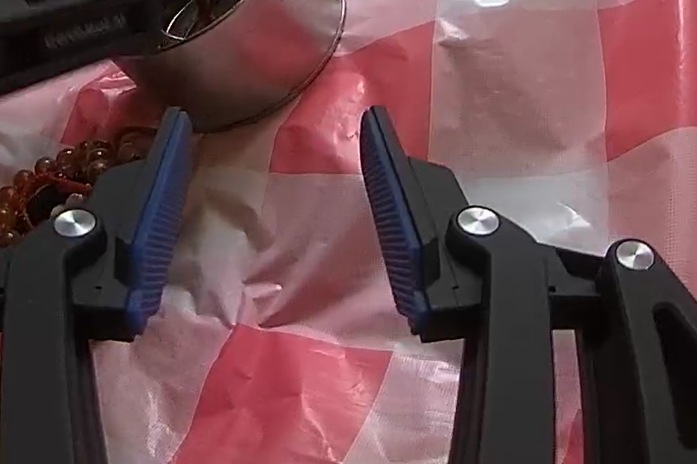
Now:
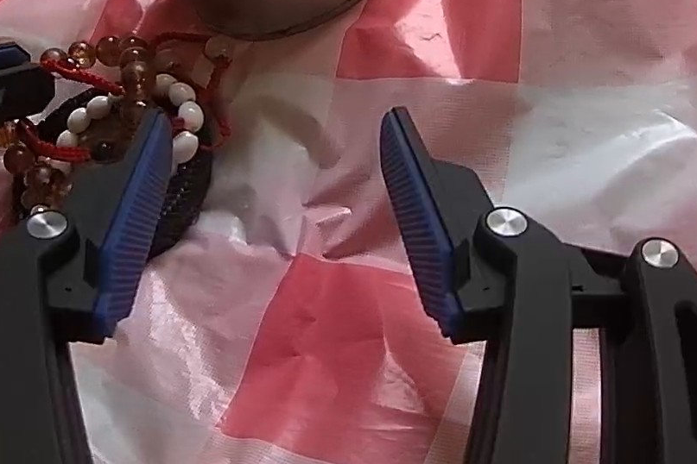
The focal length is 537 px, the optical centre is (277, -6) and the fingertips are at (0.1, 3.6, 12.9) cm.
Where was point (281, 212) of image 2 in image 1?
[223, 288]
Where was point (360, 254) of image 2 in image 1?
[288, 324]
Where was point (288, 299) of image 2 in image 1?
[228, 361]
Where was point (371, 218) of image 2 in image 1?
[298, 294]
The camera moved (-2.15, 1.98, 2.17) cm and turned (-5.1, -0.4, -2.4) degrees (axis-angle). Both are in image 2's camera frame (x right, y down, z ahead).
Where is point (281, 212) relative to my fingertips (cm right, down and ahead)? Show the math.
In image 1: (223, 288)
Lens distortion: too large to triangulate
Depth ≈ 14.2 cm
Right of the camera ≈ 0.1 cm
Down from the camera ≈ 6.1 cm
From the fingertips = (right, down, depth) - fingertips = (0.1, 6.1, 14.2) - (0.1, 3.6, 12.9) = (0.0, 2.5, 1.3) cm
Between the fingers? no
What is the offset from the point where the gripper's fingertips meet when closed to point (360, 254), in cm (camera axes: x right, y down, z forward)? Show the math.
In image 1: (288, 324)
Lens distortion: too large to triangulate
Depth ≈ 12.6 cm
Right of the camera ≈ 2.1 cm
Down from the camera ≈ 6.7 cm
From the fingertips = (right, down, depth) - fingertips = (2.1, 6.7, 12.6) - (0.1, 3.6, 12.9) = (2.0, 3.1, -0.3) cm
Between the fingers? no
